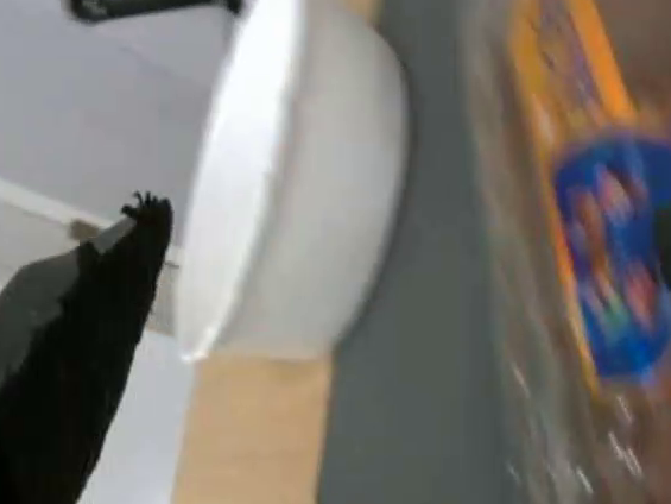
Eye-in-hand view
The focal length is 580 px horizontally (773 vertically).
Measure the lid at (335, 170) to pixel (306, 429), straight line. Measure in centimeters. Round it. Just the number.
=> 16
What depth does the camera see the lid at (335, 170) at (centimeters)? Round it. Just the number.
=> 33
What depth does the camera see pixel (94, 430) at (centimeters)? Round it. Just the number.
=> 10
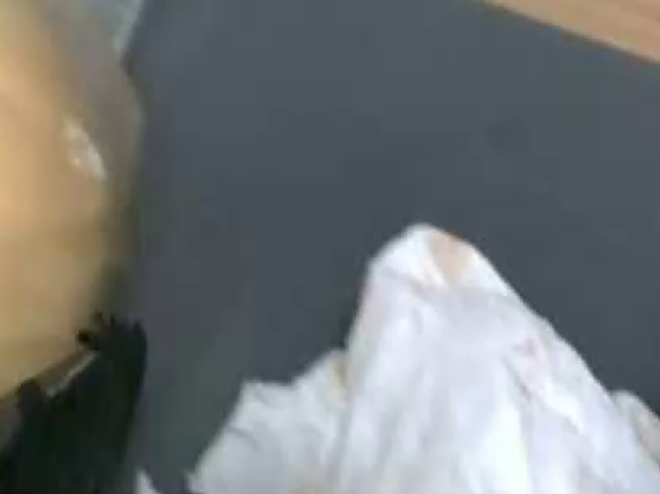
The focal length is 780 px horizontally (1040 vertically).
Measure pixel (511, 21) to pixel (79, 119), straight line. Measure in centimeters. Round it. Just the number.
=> 14
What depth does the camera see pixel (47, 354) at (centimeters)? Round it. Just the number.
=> 12
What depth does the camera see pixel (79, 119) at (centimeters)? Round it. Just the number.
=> 13
